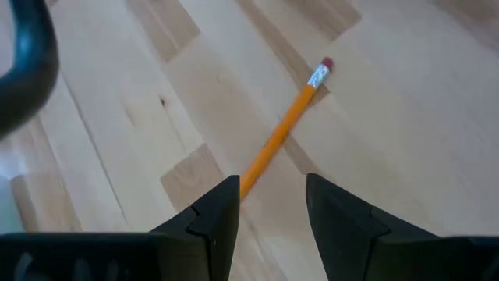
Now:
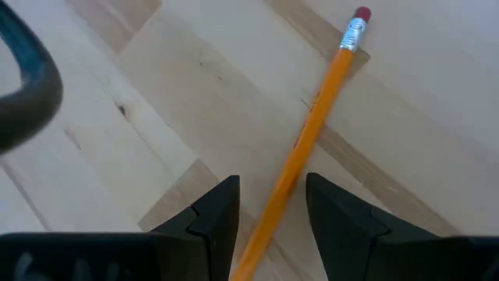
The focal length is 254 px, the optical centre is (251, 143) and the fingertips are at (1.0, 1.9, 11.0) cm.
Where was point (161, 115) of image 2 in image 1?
[186, 110]
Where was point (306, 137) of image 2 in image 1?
[274, 141]
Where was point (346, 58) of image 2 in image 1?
[310, 92]
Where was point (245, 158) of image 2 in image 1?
[234, 148]
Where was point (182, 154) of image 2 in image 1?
[195, 139]
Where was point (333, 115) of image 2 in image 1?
[296, 129]
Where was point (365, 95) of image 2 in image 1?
[319, 118]
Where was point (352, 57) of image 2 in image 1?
[314, 92]
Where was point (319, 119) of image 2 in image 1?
[284, 130]
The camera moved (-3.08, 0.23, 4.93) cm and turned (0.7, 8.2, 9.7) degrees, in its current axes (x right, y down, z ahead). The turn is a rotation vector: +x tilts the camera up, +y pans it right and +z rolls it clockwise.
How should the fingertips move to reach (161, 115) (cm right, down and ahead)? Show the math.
Same point in image 1: (186, 110)
Lens distortion: small
Corrected for the turn = (186, 110) rotated by (-0.7, -8.2, -9.7) degrees = (141, 127)
Shift in x = 141 - 161 = -20 px
Pixels from centre = 141 - 251 = -110 px
Depth = (focal length × move right - pixels from centre × move ahead) / shift = (254 × (-3.08) - (-110) × 4.93) / (-20) = (-782.32 - (-542.3)) / (-20) = -240.02 / (-20) = 12.0 cm
Right of the camera = (x - centre x) × depth / focal length = (161 - 251) × 12.0 / 254 = -4.3 cm
Down from the camera = (y - centre y) × depth / focal length = (115 - 143) × 12.0 / 254 = -1.3 cm
Offset = (right, down, depth) - fingertips = (-4.3, -1.3, 12.0) - (1.0, 1.9, 11.0) = (-5.3, -3.2, 1.0) cm
Would closing now pinch that exact spot? no
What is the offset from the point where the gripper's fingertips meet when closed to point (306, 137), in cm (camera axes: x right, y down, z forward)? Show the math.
Same point in image 1: (274, 141)
Lens distortion: small
Corrected for the turn = (274, 141) rotated by (-0.7, -8.2, -9.7) degrees = (237, 143)
Shift in x = 237 - 306 = -69 px
Pixels from centre = 237 - 251 = -14 px
Depth = (focal length × move right - pixels from centre × move ahead) / shift = (254 × (-3.08) - (-14) × 4.93) / (-69) = (-782.32 - (-69.02)) / (-69) = -713.3 / (-69) = 10.3 cm
Right of the camera = (x - centre x) × depth / focal length = (306 - 251) × 10.3 / 254 = 2.2 cm
Down from the camera = (y - centre y) × depth / focal length = (137 - 143) × 10.3 / 254 = -0.2 cm
Offset = (right, down, depth) - fingertips = (2.2, -0.2, 10.3) - (1.0, 1.9, 11.0) = (1.2, -2.1, -0.7) cm
Would closing now pinch that exact spot? no
